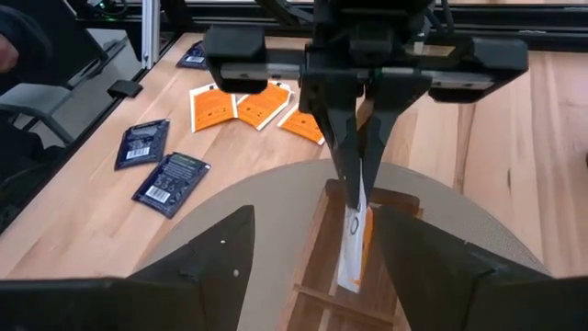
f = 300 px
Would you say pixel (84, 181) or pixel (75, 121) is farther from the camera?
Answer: pixel (75, 121)
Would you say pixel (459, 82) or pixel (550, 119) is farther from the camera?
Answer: pixel (550, 119)
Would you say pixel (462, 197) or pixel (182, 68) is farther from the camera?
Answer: pixel (182, 68)
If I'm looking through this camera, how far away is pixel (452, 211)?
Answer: 0.268 meters
